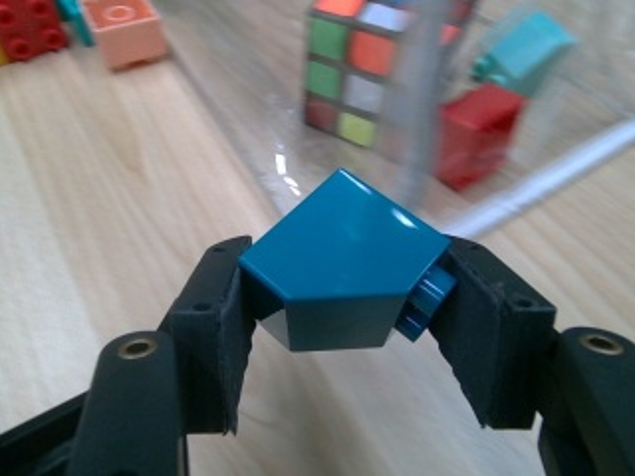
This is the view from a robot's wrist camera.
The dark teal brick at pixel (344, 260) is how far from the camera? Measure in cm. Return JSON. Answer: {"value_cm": 8.5}
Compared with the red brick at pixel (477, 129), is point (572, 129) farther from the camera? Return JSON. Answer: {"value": true}
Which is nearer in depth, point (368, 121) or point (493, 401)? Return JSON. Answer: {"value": "point (493, 401)"}
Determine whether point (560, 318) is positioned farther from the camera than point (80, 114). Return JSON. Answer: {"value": false}
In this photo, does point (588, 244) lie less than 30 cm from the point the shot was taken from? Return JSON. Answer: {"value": true}
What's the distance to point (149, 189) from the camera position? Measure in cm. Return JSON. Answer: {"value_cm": 17.8}
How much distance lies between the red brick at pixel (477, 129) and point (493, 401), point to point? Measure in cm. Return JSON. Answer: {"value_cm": 12.0}
